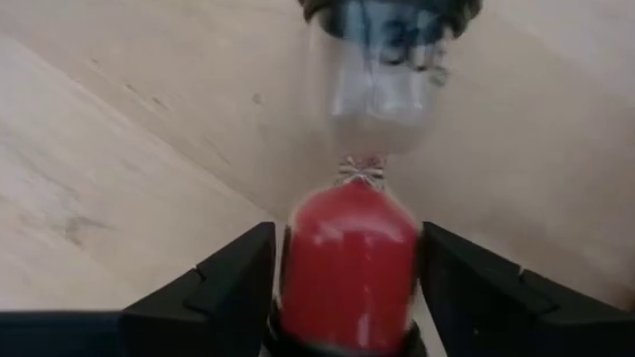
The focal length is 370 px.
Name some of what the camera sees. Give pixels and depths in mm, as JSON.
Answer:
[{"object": "small hourglass", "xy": [358, 194], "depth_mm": 95}]

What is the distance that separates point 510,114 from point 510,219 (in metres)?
0.03

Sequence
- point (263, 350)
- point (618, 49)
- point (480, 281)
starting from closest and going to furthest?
1. point (480, 281)
2. point (263, 350)
3. point (618, 49)

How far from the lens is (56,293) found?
0.13 meters

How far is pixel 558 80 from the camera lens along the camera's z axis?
118 mm

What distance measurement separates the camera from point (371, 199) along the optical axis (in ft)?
0.31

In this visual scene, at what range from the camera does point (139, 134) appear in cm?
12.1

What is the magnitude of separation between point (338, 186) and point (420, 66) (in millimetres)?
36

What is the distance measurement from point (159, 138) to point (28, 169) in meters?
0.05

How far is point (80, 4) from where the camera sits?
11.9 centimetres

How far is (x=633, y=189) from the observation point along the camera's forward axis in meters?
0.12

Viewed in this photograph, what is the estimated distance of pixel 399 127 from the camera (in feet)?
0.31

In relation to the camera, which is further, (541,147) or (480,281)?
(541,147)

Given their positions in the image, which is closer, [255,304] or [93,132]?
[255,304]

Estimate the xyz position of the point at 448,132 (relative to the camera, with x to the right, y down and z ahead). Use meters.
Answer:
(0.042, -0.015, 0.120)

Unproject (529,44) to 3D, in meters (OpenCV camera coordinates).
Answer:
(0.067, -0.042, 0.117)

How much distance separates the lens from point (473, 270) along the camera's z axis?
75mm

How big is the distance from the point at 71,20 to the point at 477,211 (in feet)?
0.48
